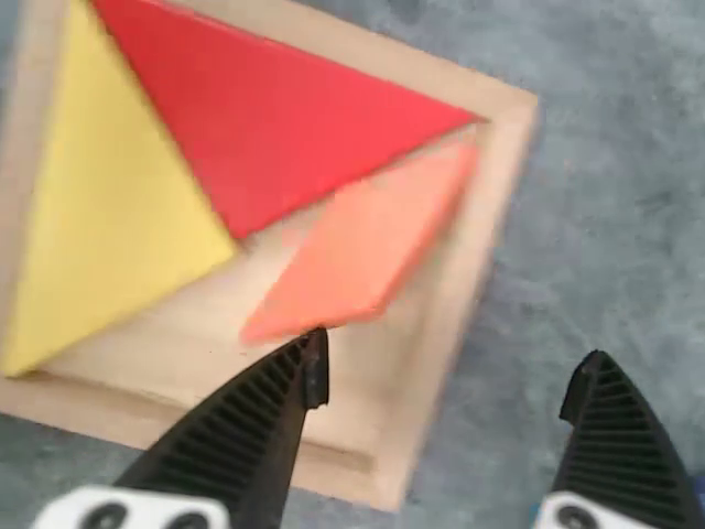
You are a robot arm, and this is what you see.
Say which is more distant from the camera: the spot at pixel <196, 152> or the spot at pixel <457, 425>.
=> spot at pixel <457, 425>
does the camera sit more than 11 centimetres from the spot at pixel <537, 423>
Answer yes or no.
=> yes
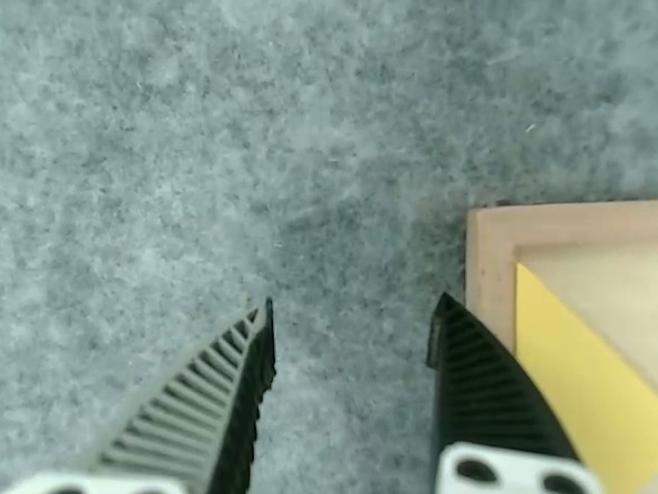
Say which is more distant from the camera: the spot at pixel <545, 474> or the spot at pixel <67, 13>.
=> spot at pixel <67, 13>
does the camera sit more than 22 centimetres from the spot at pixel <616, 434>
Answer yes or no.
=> no
